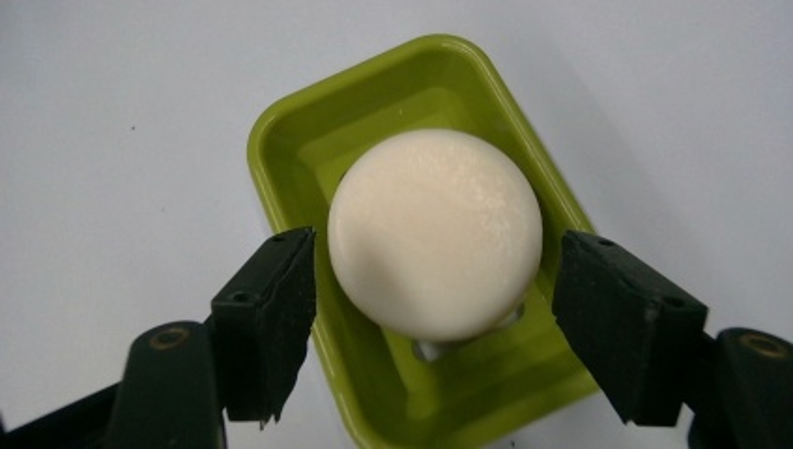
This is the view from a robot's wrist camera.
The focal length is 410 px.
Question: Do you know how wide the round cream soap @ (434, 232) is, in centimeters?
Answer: 6.3 centimeters

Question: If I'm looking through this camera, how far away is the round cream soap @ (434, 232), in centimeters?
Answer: 11.3 centimeters

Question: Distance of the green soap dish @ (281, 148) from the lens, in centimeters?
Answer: 15.0 centimeters

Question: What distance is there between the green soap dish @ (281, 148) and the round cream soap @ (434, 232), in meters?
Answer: 0.072 meters

